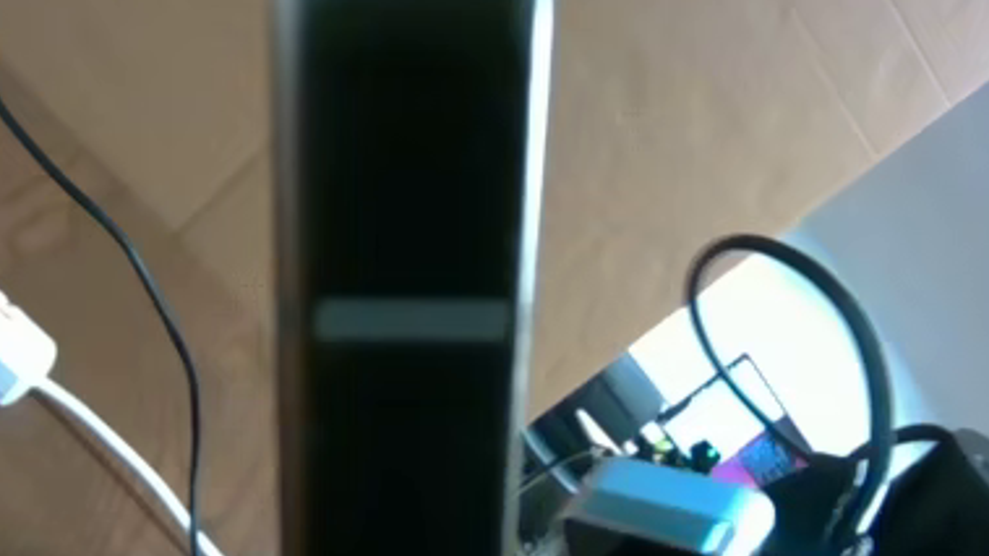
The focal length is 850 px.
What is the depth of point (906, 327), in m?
3.397
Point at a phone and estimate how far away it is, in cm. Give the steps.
Location: (413, 395)
Edge pixels: (280, 394), (523, 394)
Size in pixels = 523 - 280 = 243 px
True size: about 1.4 cm
Distance = focal length * true size / size in pixels = 850 * 1.4 / 243 = 4.9 cm
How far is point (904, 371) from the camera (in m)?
3.466
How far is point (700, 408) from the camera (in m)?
2.676
